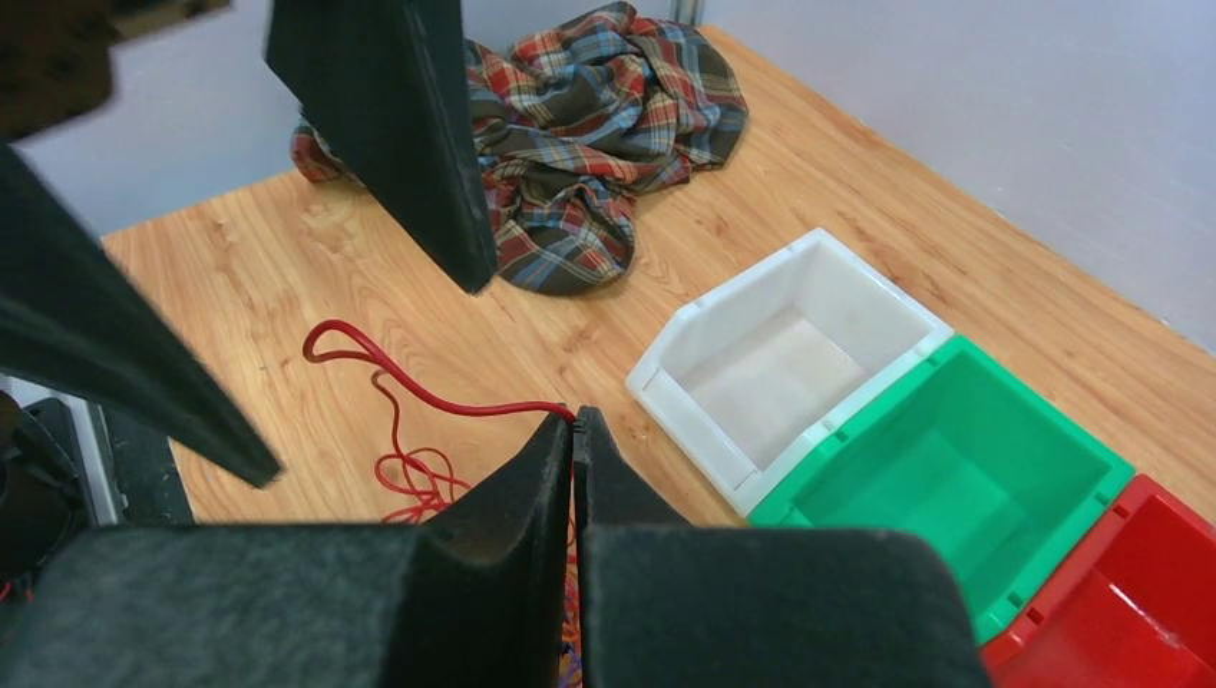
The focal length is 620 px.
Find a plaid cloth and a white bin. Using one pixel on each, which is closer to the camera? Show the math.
Plaid cloth: at (610, 108), depth ~ 55.4 cm
White bin: at (770, 359), depth ~ 47.7 cm
Depths: 47.7 < 55.4
Answer: white bin
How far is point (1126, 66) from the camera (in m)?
0.462
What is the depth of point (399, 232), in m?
0.545
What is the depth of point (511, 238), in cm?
51.8
